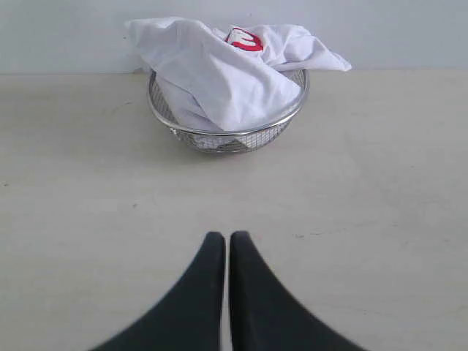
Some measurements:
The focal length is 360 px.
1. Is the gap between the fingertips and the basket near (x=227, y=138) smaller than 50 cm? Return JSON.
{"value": true}
